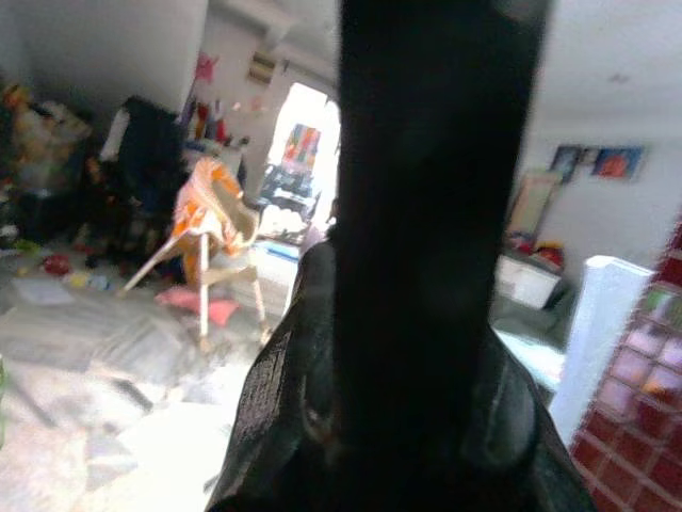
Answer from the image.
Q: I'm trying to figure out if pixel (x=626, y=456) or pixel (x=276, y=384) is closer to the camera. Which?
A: Pixel (x=276, y=384)
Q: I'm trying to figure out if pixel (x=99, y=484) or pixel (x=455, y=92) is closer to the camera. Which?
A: Pixel (x=455, y=92)
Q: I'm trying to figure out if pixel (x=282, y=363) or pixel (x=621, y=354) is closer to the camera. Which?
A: Pixel (x=282, y=363)
